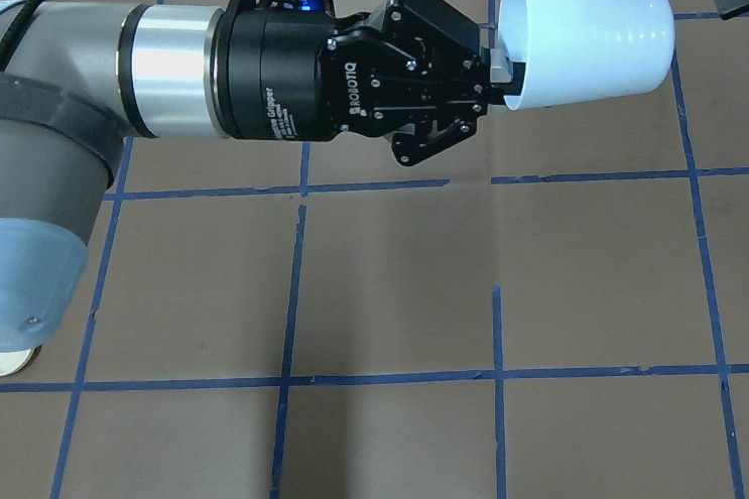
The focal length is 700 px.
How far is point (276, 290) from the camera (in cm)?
83.9
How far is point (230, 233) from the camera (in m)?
0.873
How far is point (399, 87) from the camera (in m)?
0.392
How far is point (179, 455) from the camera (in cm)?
76.8
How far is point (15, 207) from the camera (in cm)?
32.6
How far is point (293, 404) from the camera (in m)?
0.784
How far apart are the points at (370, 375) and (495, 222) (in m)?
0.232
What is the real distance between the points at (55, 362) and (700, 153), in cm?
81.2
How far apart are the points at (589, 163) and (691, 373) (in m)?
0.278
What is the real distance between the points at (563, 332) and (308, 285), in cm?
30.5
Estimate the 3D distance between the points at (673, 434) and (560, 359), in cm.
14.1
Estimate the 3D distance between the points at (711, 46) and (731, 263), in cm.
30.4
